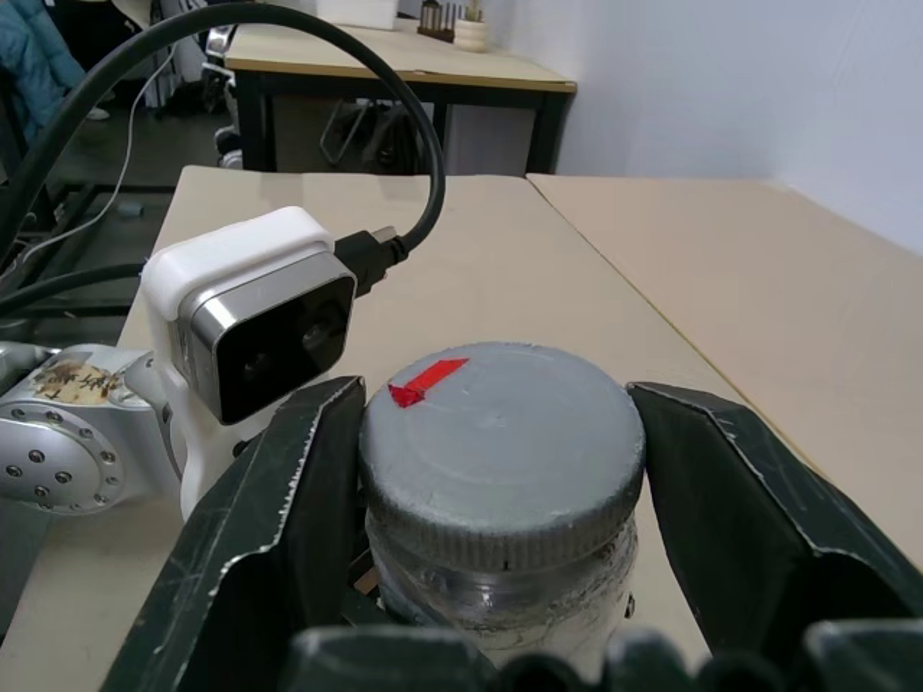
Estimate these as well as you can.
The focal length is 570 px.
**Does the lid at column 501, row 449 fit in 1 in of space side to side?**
No.

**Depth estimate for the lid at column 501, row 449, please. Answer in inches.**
3.3

